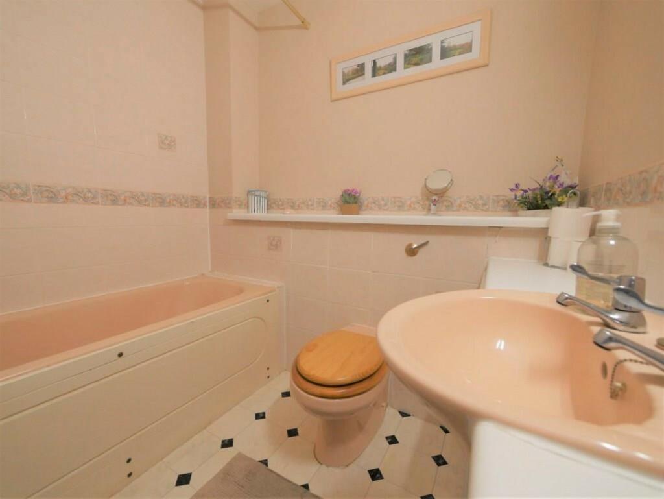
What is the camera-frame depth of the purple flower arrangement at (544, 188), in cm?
108.4
